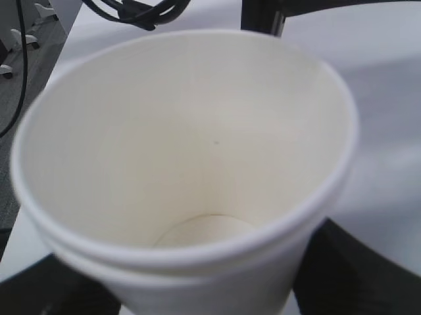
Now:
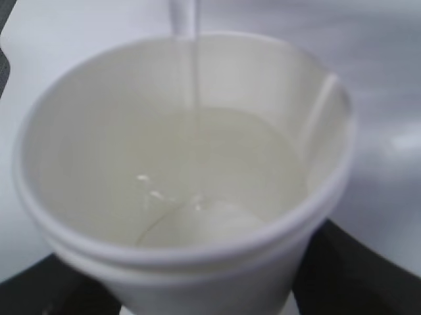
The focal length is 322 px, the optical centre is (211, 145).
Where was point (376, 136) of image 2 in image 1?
[360, 170]
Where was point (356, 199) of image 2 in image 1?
[345, 225]
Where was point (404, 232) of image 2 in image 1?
[389, 252]
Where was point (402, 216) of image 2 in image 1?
[387, 238]
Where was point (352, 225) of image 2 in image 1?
hidden
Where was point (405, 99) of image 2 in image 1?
[384, 137]
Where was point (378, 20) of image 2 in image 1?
[357, 72]
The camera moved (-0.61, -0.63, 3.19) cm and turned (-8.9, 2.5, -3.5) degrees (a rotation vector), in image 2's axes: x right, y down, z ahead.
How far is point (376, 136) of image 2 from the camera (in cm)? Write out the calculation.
In image 1: (360, 170)
Lens distortion: small
Without the rotation = (360, 170) rotated by (8.9, -2.5, 3.5) degrees = (343, 128)
Shift in x = 343 − 376 = -33 px
Pixels from centre = 343 − 211 = 132 px
Depth = (focal length × move right − pixels from centre × move ahead) / shift = (322 × (-0.61) − 132 × 3.19) / (-33) = (-196.42 − 421.08) / (-33) = -617.5 / (-33) = 18.7 cm
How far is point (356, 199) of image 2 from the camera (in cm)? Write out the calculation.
In image 1: (345, 225)
Lens distortion: small
Without the rotation = (345, 225) rotated by (8.9, -2.5, 3.5) degrees = (322, 180)
Shift in x = 322 − 356 = -34 px
Pixels from centre = 322 − 211 = 111 px
Depth = (focal length × move right − pixels from centre × move ahead) / shift = (322 × (-0.61) − 111 × 3.19) / (-34) = (-196.42 − 354.09) / (-34) = -550.51 / (-34) = 16.2 cm
